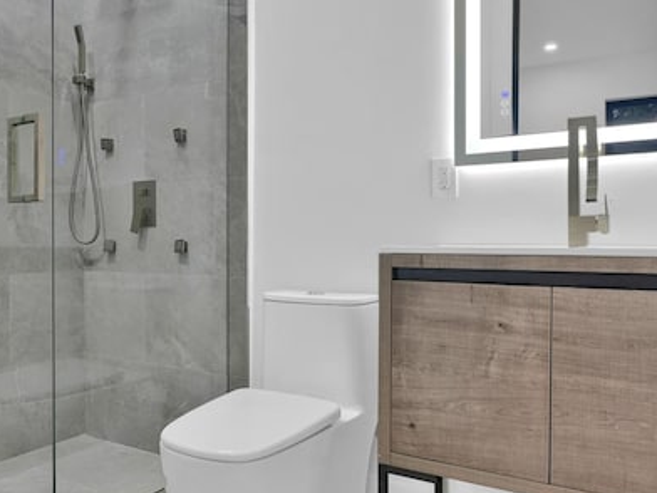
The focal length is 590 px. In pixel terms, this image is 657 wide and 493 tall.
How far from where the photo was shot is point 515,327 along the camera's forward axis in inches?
50.6

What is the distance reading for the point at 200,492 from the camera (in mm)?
1356

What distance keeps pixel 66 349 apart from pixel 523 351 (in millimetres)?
1487

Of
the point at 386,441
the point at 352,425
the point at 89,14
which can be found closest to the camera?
the point at 386,441

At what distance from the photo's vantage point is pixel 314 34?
81.0 inches

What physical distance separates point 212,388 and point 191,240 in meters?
0.56

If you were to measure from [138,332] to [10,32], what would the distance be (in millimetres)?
1130

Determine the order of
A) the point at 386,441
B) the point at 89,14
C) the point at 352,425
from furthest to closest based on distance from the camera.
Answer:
1. the point at 89,14
2. the point at 352,425
3. the point at 386,441

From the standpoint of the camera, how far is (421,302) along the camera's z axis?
1388 mm

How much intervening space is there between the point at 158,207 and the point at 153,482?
0.96m

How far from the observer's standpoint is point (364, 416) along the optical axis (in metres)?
1.76

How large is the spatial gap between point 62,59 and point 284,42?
763 millimetres

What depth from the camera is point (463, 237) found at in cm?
182

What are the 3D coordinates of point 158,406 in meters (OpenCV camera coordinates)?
(-0.64, 0.60, 2.15)

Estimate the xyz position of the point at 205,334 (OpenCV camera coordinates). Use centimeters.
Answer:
(-47, 33, 218)

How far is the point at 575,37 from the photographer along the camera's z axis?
1.72 metres

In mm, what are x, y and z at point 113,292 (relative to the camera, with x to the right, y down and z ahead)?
(-791, 169, 2105)

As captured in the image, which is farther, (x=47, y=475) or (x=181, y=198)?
(x=181, y=198)

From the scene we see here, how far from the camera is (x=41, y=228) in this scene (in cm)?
189

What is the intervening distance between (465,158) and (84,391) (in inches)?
58.8

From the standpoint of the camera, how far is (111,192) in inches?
80.9

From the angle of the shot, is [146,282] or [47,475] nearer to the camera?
[47,475]

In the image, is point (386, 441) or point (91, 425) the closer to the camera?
point (386, 441)
